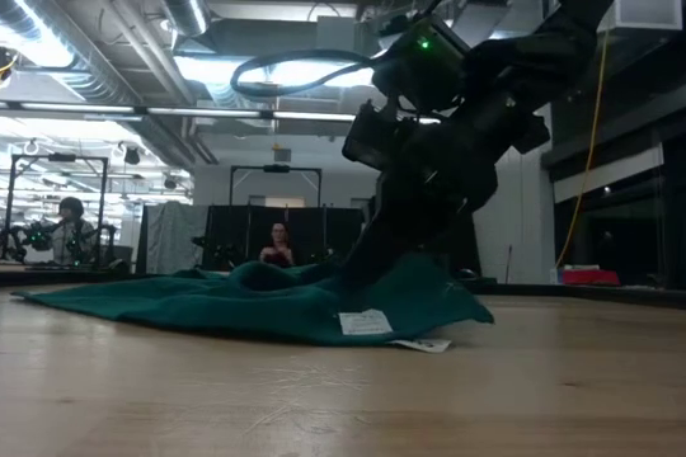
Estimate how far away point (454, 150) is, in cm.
25.1
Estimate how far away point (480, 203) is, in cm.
24.9
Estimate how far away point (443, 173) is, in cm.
25.0
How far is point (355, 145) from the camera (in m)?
0.35
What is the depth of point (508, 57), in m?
0.33
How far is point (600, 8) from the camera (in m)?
0.36
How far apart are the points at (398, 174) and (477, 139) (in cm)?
6.6
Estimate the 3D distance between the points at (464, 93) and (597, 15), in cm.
12.5
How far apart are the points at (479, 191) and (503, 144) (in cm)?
11.7
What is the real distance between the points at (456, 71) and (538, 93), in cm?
7.5
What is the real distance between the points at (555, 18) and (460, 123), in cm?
12.2
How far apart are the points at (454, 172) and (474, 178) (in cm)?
1.3
